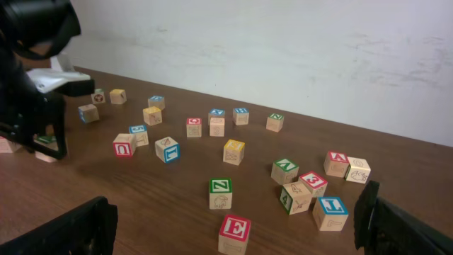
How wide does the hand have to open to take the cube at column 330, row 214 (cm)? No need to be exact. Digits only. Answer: 4
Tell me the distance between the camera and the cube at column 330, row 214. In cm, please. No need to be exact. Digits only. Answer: 28
